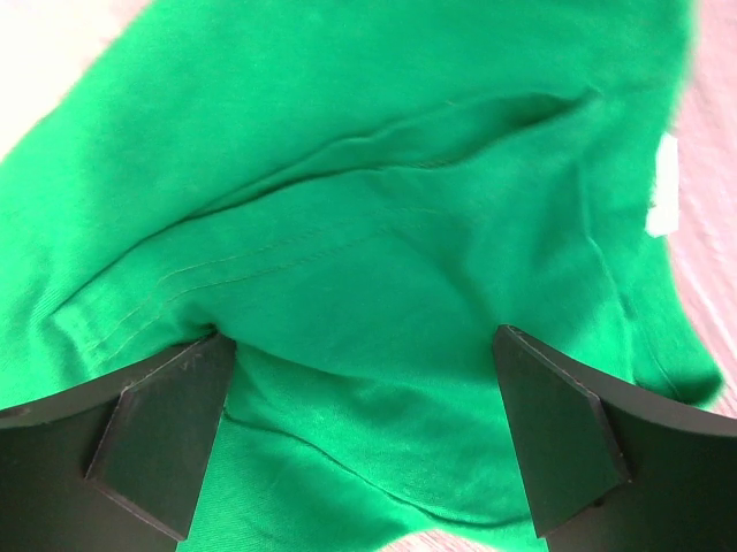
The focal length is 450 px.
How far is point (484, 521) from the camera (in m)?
0.17
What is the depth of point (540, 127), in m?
0.13
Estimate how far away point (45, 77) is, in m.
0.11
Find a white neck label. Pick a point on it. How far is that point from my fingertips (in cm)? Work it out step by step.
Where the fingertips would meet: pixel (361, 330), depth ≈ 14.9 cm
White neck label: pixel (662, 190), depth ≈ 14.8 cm
Ahead = object depth − fingertip depth = 14.8 − 14.9 = -0.1 cm
Right of the fingertips ≈ 10.0 cm
Down from the fingertips ≈ -4.6 cm
Distance = √(ahead² + right² + down²) = √((-0.1)² + 10.0² + (-4.6)²) = 11.0 cm
